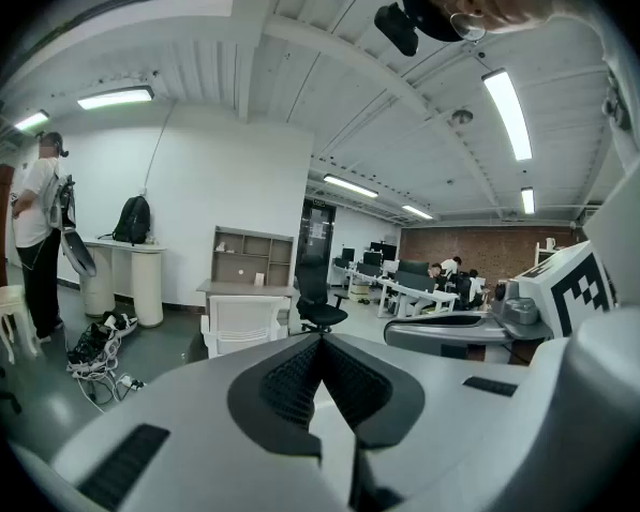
**What distance is there between the point at (427, 292) and the point at (445, 149) (feet)?**
It's about 7.2 ft.

**Estimate how far the point at (353, 208) lies from the point at (438, 180) in the physical scene. Use feet.**
I'd say 8.3 ft.

**In three-dimensional space, how far apart are the point at (383, 209) and the point at (457, 134) (feet)?**
I get 11.3 ft.

